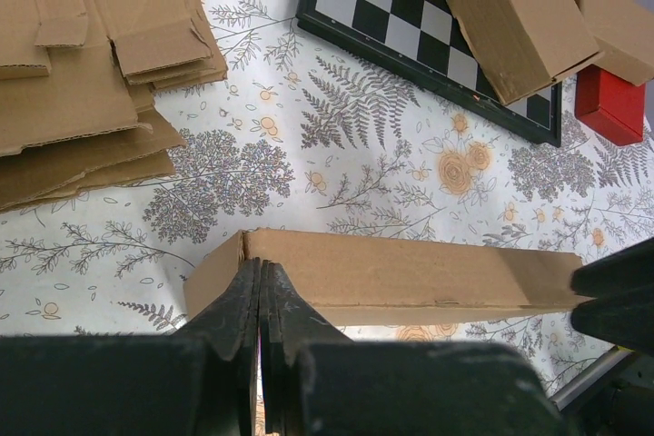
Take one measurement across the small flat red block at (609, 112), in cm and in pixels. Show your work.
Actual span ≈ 7.7 cm
Endpoints: (607, 139), (612, 74)
Span in the image = √((612 - 607)² + (139 - 74)²) = 65 px
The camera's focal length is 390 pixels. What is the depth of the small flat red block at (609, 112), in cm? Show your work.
Depth = focal length × actual span / span in the image = 390 × 7.7 / 65 = 46.2 cm
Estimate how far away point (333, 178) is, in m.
0.329
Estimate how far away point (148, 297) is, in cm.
26.0
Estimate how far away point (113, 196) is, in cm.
26.3
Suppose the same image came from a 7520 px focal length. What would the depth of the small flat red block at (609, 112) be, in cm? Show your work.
Depth = focal length × actual span / span in the image = 7520 × 7.7 / 65 = 890.8 cm
